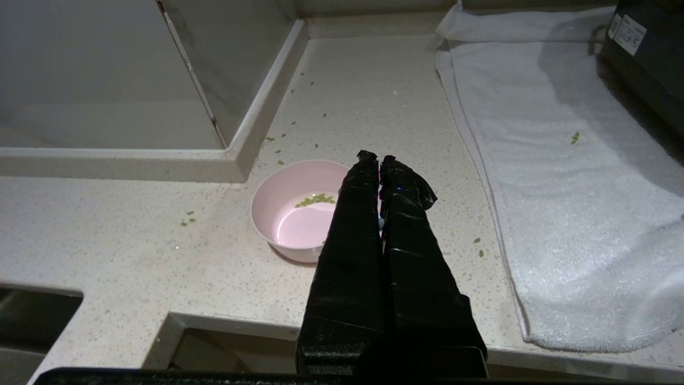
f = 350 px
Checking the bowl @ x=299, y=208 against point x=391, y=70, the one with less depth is the bowl @ x=299, y=208.
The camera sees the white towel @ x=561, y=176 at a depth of 382 millimetres.
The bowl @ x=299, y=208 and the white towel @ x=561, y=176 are 285 millimetres apart.
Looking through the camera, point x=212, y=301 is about 311 millimetres away.
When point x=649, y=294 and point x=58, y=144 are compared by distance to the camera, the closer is point x=649, y=294.
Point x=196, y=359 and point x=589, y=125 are 508 millimetres apart.
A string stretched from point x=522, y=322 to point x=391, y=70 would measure 408 millimetres.
